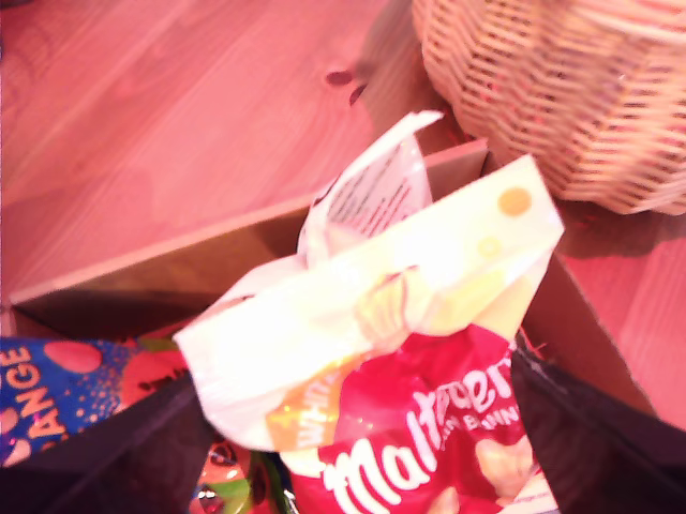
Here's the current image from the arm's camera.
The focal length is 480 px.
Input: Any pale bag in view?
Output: Yep
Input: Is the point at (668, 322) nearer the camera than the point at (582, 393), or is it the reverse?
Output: It looks like the point at (582, 393) is nearer.
